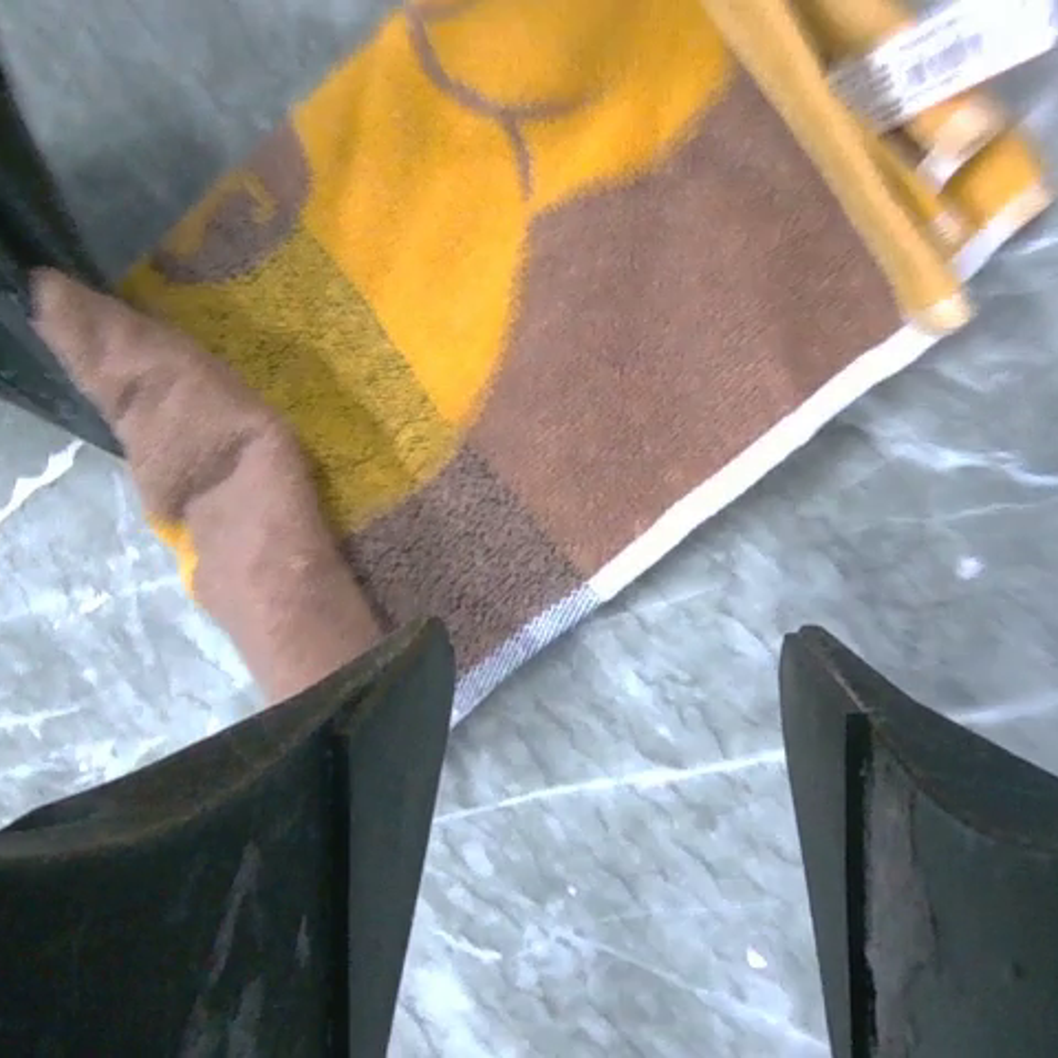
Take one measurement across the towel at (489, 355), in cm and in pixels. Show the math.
Real size ≈ 13.0 cm
Edges: (295, 107), (652, 564)
Size in the image = √((652 - 295)² + (564 - 107)²) = 580 px
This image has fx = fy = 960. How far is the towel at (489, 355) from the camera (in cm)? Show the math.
Depth = focal length × real size / size in the image = 960 × 13.0 / 580 = 21.5 cm
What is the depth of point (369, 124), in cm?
21.3
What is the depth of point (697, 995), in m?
0.236
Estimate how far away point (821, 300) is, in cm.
19.9
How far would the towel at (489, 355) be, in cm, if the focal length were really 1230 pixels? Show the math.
Depth = focal length × real size / size in the image = 1230 × 13.0 / 580 = 27.6 cm
